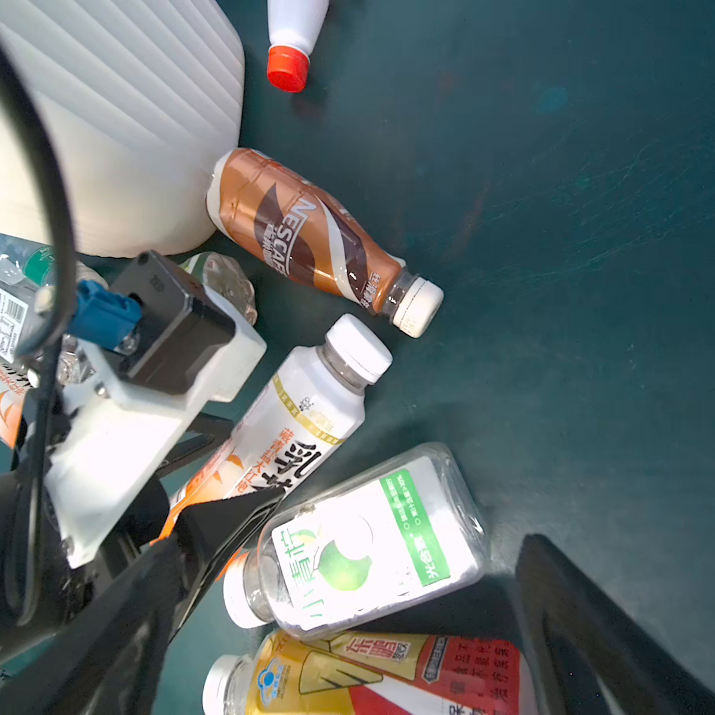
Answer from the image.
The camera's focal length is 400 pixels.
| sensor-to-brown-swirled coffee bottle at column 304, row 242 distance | 24.0 centimeters |
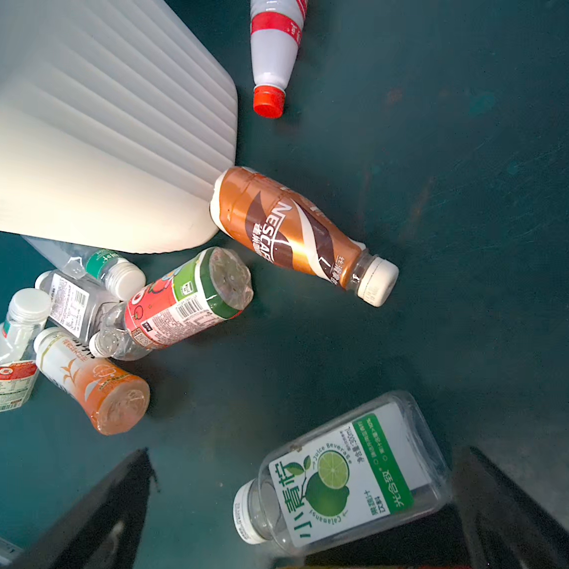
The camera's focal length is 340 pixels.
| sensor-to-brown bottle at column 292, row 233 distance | 25.4 centimeters |
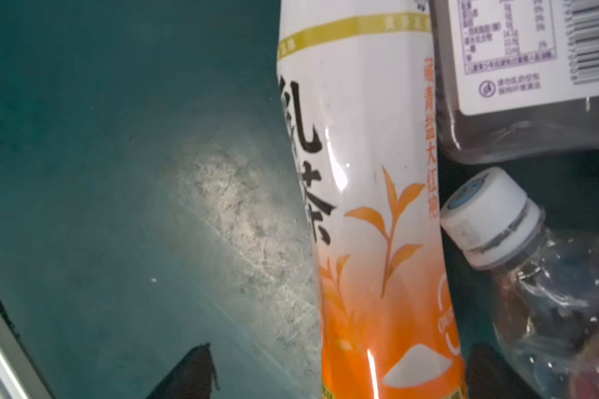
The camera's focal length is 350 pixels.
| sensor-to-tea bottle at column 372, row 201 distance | 11.0 centimeters |
